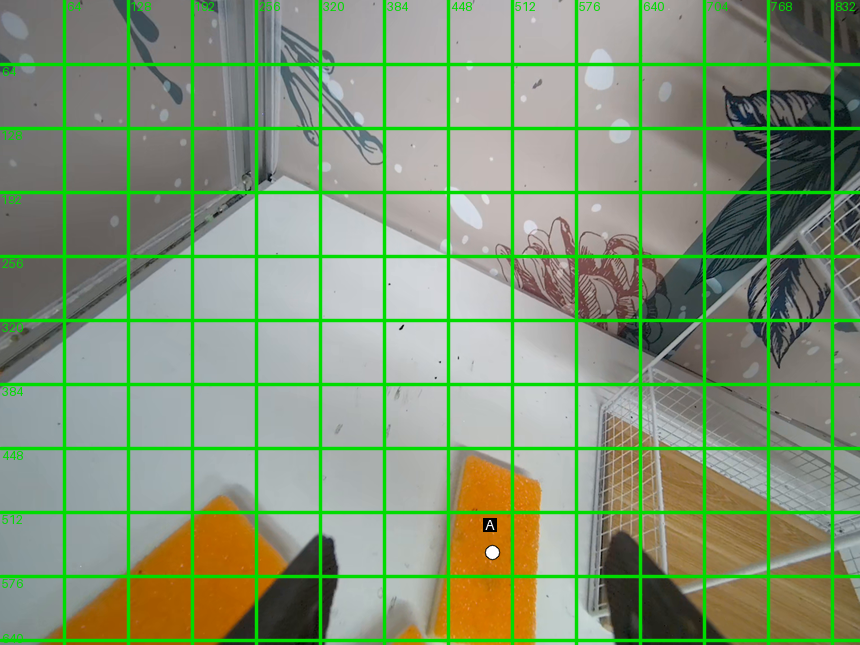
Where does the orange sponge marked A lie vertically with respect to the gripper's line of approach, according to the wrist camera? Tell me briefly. 16.9 centimeters down in the tool frame.
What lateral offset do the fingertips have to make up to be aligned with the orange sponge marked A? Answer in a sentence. It comes to 2.0 centimeters to the right.
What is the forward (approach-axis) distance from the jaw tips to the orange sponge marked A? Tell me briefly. Something like 11.8 centimeters.
